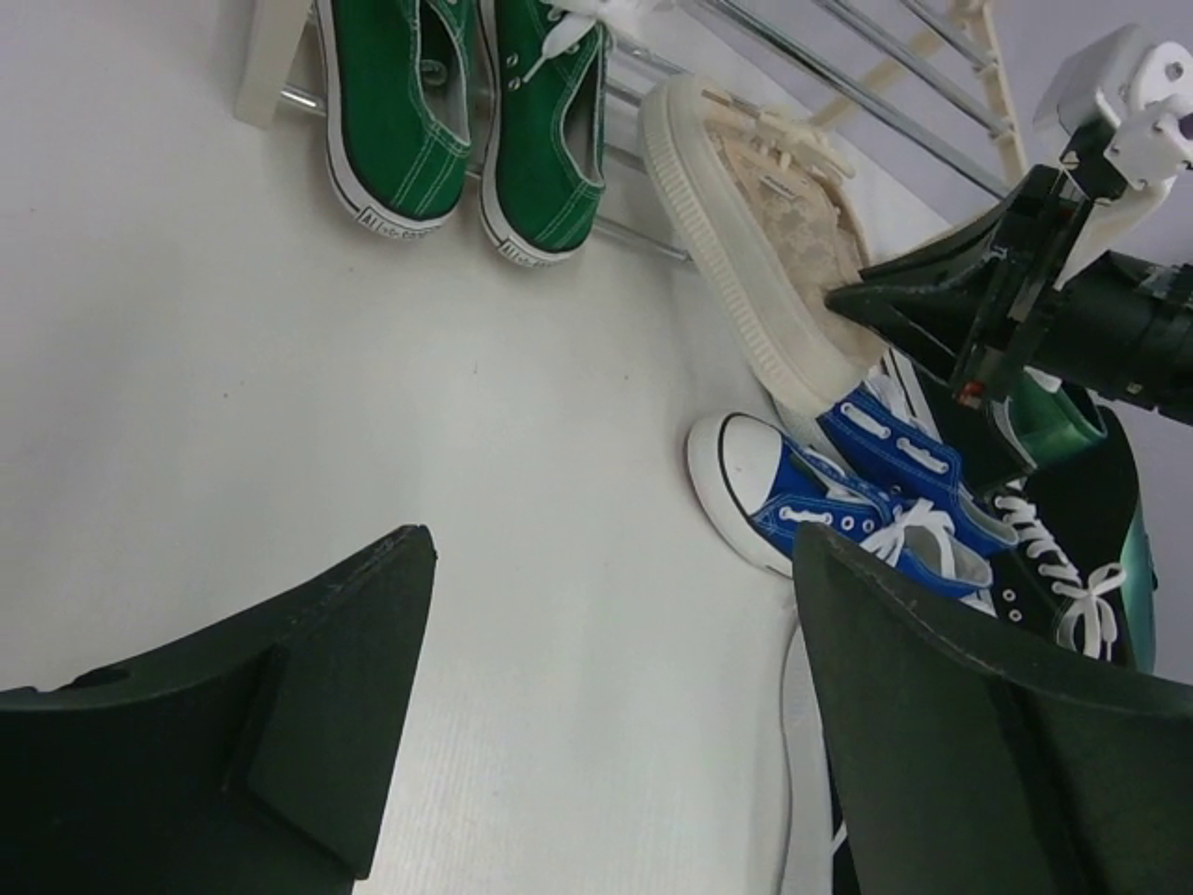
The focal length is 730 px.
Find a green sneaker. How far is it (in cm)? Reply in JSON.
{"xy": [396, 55], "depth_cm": 35.2}
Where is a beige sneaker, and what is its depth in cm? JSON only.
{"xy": [748, 185], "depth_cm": 41.3}
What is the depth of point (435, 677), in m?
0.361
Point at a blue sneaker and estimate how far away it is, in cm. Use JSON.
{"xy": [759, 483], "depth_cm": 47.6}
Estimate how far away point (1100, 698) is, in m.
0.061
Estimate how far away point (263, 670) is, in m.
0.079
